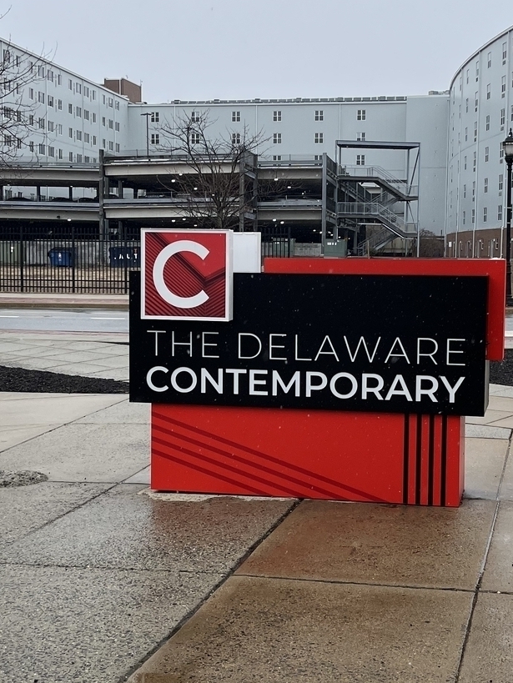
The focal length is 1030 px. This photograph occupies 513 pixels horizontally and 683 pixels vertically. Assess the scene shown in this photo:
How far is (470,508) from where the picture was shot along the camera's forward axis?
257 inches

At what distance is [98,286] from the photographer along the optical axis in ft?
137

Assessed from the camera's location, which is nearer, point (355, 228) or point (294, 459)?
point (294, 459)

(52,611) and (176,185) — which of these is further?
(176,185)

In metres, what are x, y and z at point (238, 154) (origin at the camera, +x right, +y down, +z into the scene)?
(-0.80, -8.33, 45.81)

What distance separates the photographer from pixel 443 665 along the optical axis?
4.10 m

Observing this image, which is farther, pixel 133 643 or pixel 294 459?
pixel 294 459

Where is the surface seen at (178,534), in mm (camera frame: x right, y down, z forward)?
(-448, 1120, 6006)

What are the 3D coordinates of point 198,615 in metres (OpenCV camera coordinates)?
(-0.26, 1.25, 4.70)

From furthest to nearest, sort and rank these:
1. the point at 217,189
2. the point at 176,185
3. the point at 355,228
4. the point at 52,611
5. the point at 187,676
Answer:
the point at 355,228 → the point at 176,185 → the point at 217,189 → the point at 52,611 → the point at 187,676

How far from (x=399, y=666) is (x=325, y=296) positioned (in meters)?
2.98

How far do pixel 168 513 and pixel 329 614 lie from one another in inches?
78.2

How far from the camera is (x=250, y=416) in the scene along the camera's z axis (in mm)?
6820

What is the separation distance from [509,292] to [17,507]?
2761 centimetres

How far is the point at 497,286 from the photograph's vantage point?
6389mm

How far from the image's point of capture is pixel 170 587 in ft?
16.7

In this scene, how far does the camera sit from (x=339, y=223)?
255 ft

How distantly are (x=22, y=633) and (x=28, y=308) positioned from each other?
2743cm

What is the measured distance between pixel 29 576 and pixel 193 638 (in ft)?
3.95

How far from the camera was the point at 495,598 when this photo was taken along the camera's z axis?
486 cm

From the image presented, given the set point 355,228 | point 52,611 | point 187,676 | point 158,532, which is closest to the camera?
point 187,676

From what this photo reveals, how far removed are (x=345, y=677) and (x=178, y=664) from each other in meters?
0.67

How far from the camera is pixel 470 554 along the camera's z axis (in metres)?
5.55
